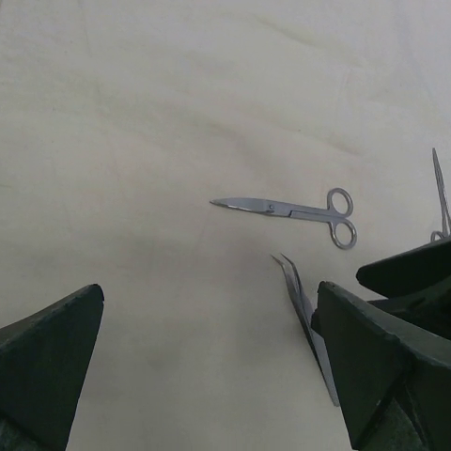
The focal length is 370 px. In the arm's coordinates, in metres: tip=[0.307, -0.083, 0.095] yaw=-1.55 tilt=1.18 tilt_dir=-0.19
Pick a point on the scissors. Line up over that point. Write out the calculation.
Scissors: pixel (267, 207)
Where the gripper would land: (154, 304)
Error right in the picture: about 0.082 m
Error up in the picture: about 0.073 m
Picture right, in the arm's axes = (cos(yaw), sin(yaw)) = (cos(-1.55), sin(-1.55)) = (0.021, -1.000)
Picture up, in the arm's axes = (-sin(yaw), cos(yaw)) = (1.000, 0.021)
Move = error right * picture right + error up * picture up = 0.082 * (0.021, -1.000) + 0.073 * (1.000, 0.021) = (0.075, -0.080) m
Goal = tip + move = (0.307, -0.083) + (0.075, -0.080) = (0.382, -0.163) m
Length of the move = sqrt(0.075^2 + (-0.080)^2) = 0.110 m
Already lined up (within 0.02 m)? 0.110 >= 0.02, so no
